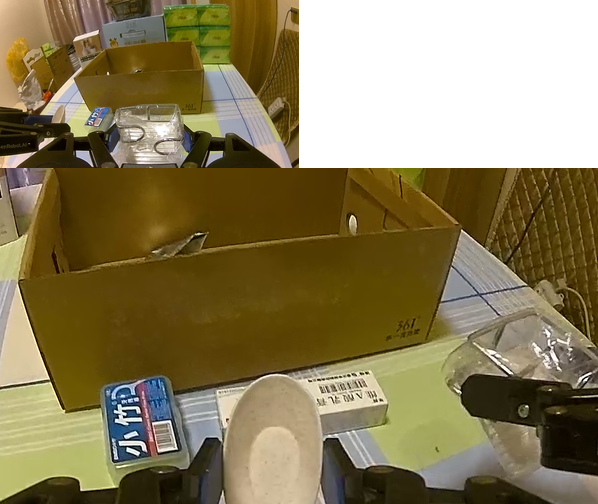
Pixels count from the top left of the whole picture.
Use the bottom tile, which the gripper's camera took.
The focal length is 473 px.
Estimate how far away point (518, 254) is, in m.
0.978
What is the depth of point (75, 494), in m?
0.090
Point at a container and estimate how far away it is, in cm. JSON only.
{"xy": [526, 355], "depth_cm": 19.8}
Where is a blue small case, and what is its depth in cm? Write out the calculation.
Pixel: (147, 425)
Opposite edges: (105, 429), (180, 418)
Apparent size = √((180 - 105)² + (429 - 418)²) = 76 px
Physical size ≈ 5.3 cm
Distance = focal length · physical size / apparent size = 473 · 5.3 / 76 = 33.0 cm
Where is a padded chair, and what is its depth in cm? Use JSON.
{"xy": [596, 216], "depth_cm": 76.7}
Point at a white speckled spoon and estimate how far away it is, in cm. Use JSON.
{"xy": [272, 456], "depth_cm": 15.2}
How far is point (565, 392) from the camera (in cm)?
14.3
